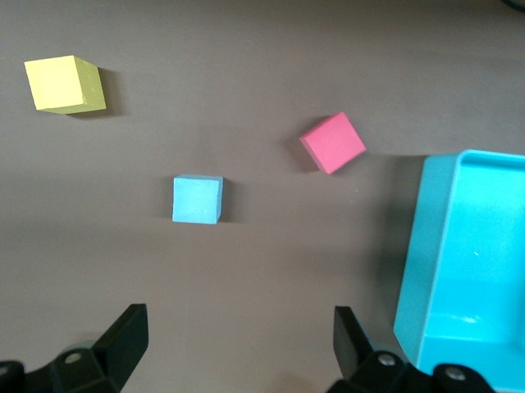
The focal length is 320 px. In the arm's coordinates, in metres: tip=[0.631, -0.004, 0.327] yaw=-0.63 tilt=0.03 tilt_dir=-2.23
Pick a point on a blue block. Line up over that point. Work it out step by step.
Blue block: at (198, 194)
Going straight down, the gripper lands at: (255, 206)
Offset right in the picture ≈ -0.077 m
Offset up in the picture ≈ 0.027 m
Picture right, in the arm's axes = (cos(yaw), sin(yaw)) = (cos(-0.63), sin(-0.63)) = (0.808, -0.589)
Picture up, in the arm's axes = (-sin(yaw), cos(yaw)) = (0.589, 0.808)
Move = offset right × picture right + offset up × picture up = -0.077 × (0.808, -0.589) + 0.027 × (0.589, 0.808) = (-0.046, 0.067) m
Target = tip + move = (0.631, -0.004) + (-0.046, 0.067) = (0.585, 0.063) m
Distance to move = √((-0.046)² + 0.067²) = 0.081 m
Already lined up (within 0.02 m)? 0.081 ≥ 0.02, so no
